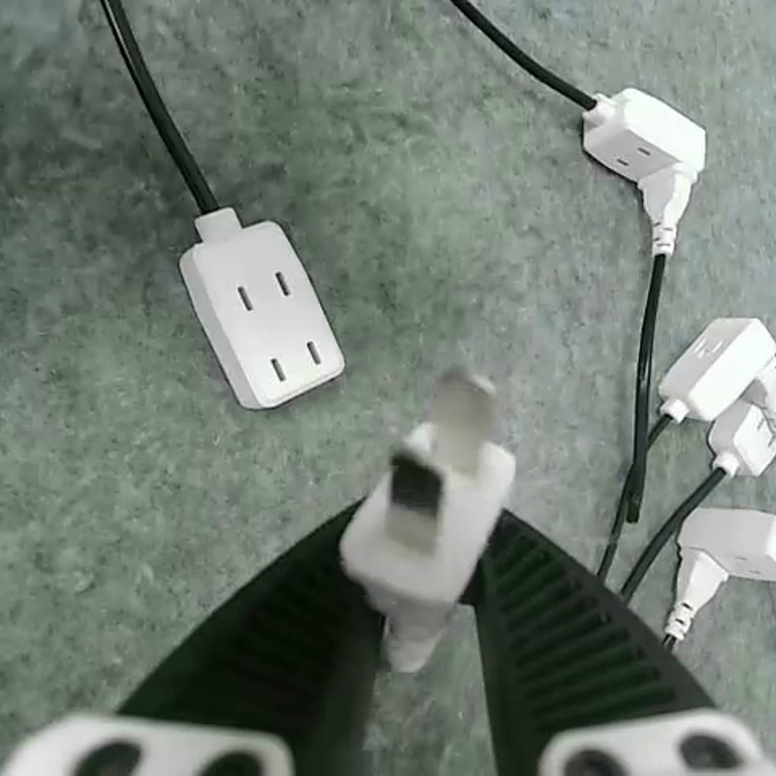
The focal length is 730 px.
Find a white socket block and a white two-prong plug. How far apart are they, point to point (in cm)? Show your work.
White socket block: at (264, 314), depth ≈ 20.9 cm
White two-prong plug: at (435, 495), depth ≈ 11.1 cm
Gap in the image plane ≈ 6.8 cm
Depth gap = 20.9 - 11.1 = 9.8 cm
Total distance = sqrt(gap in the image plane^2 + depth gap^2) = sqrt(6.8^2 + 9.8^2) = 11.9 cm
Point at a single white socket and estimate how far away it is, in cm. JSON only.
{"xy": [645, 136], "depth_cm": 29.3}
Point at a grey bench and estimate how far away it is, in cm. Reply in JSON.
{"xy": [89, 485], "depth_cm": 20.0}
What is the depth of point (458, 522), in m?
0.113
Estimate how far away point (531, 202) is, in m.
0.293
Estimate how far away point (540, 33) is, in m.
0.298
